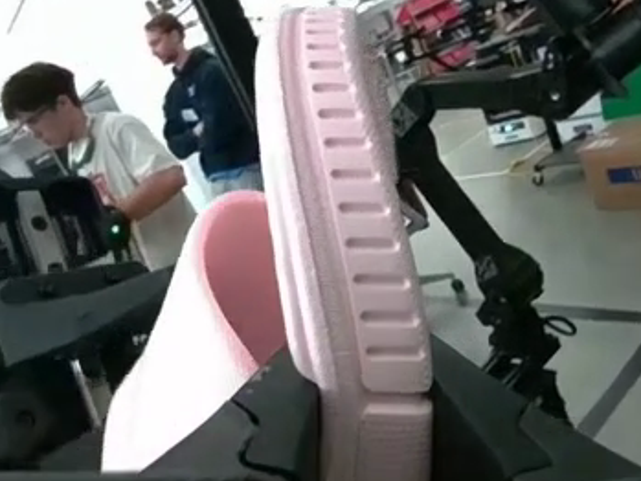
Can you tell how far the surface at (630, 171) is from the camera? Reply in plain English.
Somewhere near 3.26 m.
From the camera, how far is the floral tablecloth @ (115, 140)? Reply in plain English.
I don't see any floral tablecloth in this image.
